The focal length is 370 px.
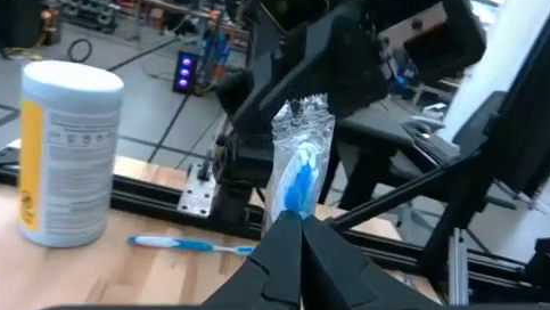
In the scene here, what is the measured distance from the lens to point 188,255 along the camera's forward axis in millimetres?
514

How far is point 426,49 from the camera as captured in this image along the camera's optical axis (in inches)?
8.37

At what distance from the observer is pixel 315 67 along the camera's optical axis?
0.207 metres

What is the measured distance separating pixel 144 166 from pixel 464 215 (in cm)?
57.3

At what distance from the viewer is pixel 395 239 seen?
2.276 ft

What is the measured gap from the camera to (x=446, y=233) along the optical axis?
2.001 feet

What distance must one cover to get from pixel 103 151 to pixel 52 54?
4265 mm

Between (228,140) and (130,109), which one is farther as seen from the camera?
(130,109)

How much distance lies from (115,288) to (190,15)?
5.217m

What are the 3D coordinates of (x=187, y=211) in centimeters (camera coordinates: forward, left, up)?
(57.5, 13.9, -8.9)

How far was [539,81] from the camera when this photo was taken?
51.7 cm

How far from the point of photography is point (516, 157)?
1.804 feet

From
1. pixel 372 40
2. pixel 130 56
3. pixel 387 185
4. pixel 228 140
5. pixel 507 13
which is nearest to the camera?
pixel 372 40

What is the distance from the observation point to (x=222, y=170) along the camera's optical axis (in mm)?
548

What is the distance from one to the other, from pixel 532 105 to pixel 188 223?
532 millimetres

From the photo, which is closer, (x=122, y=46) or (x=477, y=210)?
(x=477, y=210)

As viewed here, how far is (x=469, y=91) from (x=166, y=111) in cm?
314.0

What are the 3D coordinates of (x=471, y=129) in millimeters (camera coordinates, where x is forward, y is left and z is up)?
(2353, -1237, 160)

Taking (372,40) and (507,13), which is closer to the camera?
(372,40)

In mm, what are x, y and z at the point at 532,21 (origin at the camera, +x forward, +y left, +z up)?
(3377, -2305, 1199)

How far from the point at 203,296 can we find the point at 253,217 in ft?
0.653

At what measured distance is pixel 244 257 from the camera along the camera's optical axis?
54.9 cm

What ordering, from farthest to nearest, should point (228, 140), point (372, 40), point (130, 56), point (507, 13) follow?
point (130, 56)
point (507, 13)
point (228, 140)
point (372, 40)
